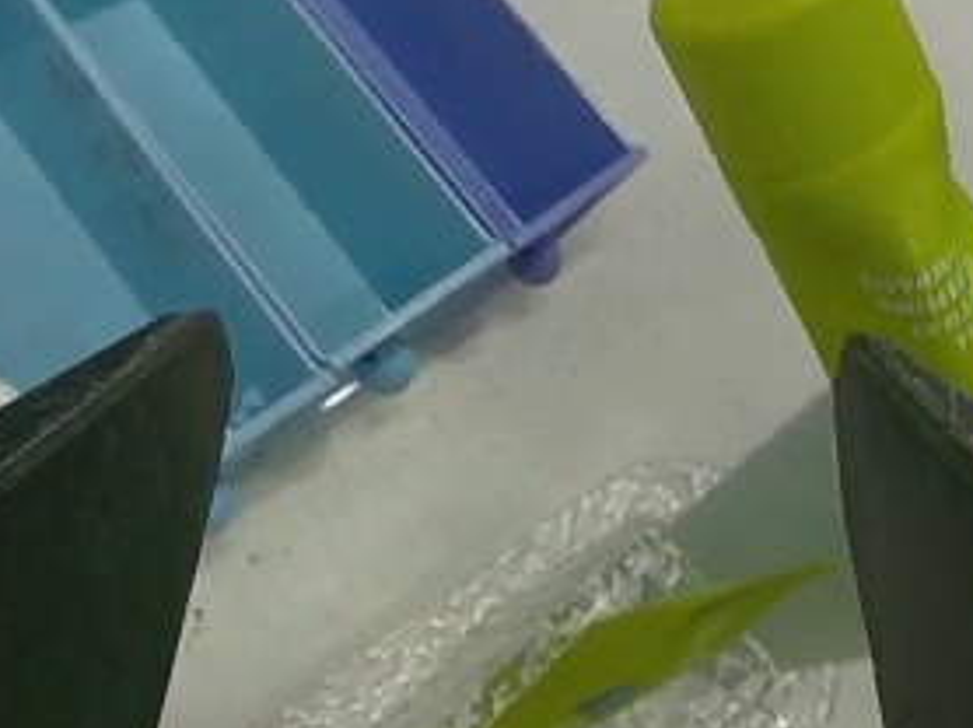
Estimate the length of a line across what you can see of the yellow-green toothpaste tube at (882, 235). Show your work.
Real size ≈ 2.5 cm
Opposite edges: (784, 286), (964, 194)
Apparent size = sqrt((964 - 784)^2 + (286 - 194)^2) = 202 px
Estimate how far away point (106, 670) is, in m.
0.114
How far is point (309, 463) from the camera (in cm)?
44.7
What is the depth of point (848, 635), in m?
0.407
